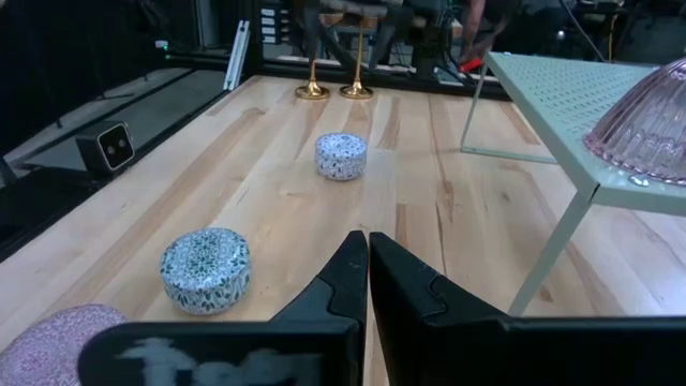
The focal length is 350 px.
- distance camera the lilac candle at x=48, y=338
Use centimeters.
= 18.8
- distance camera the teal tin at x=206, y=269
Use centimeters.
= 23.5
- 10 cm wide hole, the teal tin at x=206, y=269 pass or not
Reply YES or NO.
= YES
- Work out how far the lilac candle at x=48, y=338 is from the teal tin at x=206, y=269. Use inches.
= 3.4
